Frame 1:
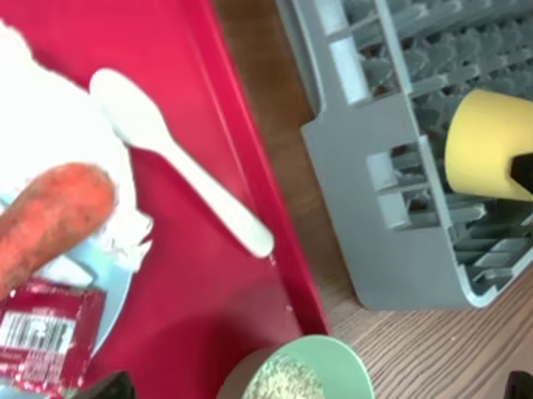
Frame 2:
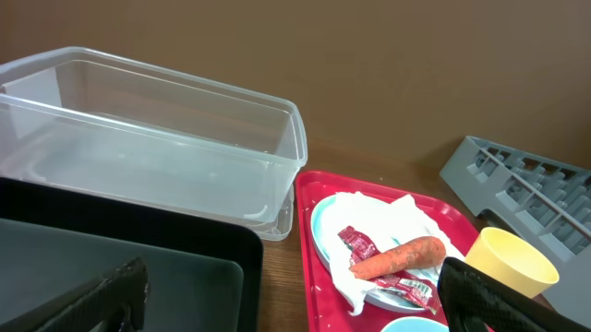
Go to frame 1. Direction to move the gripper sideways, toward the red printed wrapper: left.
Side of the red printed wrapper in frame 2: right.
